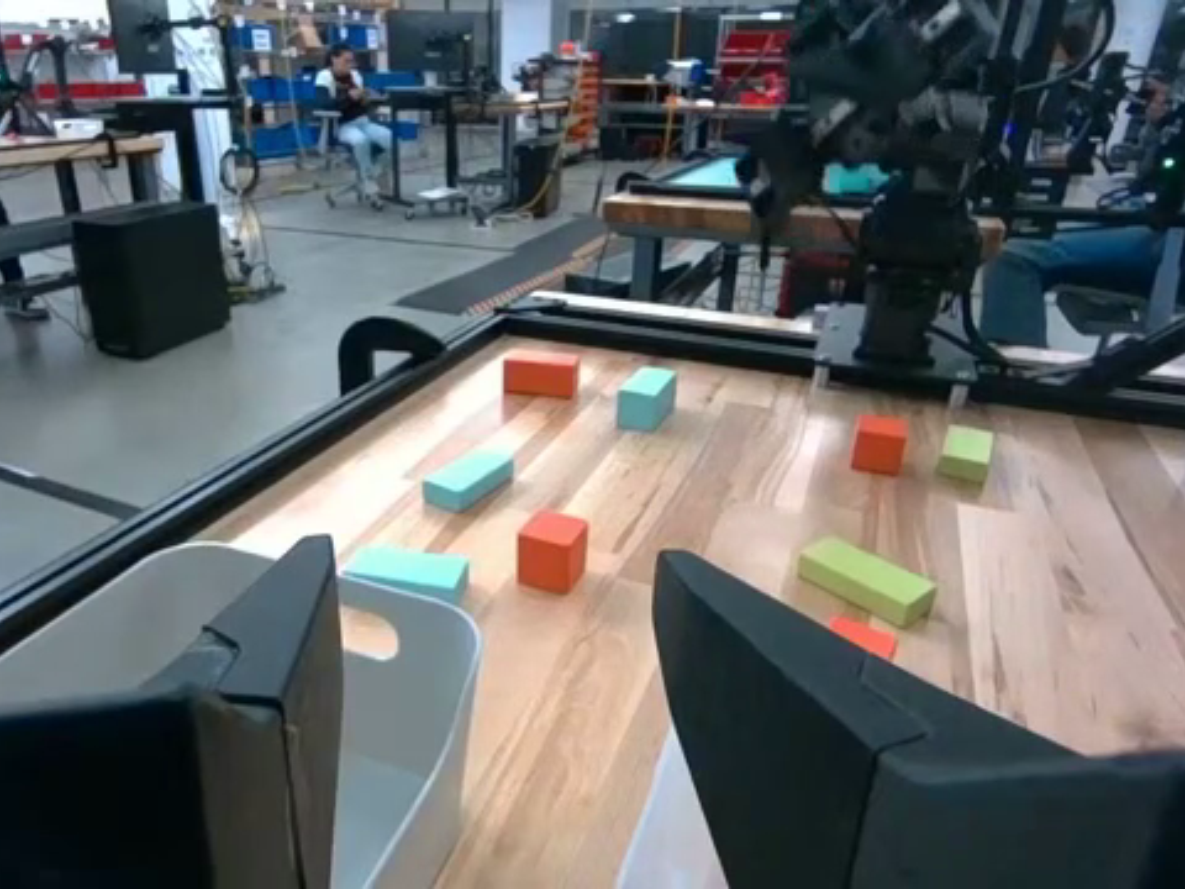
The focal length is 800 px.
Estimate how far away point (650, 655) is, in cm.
37.3
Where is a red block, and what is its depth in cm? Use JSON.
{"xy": [554, 539], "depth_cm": 41.4}
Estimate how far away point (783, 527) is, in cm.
48.0
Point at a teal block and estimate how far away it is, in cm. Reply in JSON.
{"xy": [477, 472], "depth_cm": 51.1}
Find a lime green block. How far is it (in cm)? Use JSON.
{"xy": [877, 584], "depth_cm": 40.1}
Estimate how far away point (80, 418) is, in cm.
273.7
